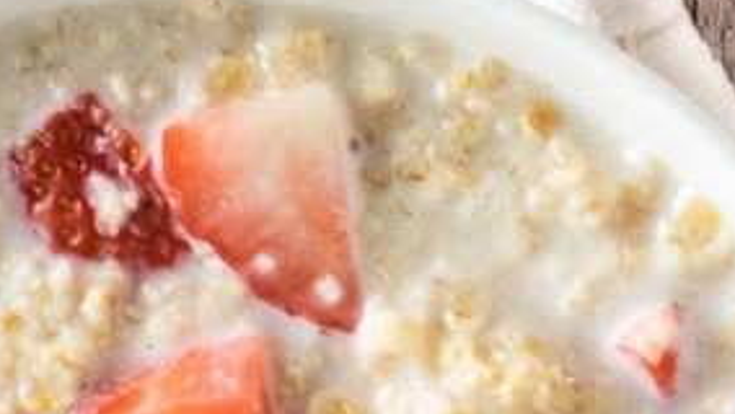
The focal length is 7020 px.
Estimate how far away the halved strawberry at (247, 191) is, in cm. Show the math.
Endpoints: (317, 82), (317, 327)
Actual size ≈ 2.5 cm
Size in pixels = 327 - 82 = 245 px
Depth = focal length * actual size / size in pixels = 7020 * 2.5 / 245 = 71.6 cm
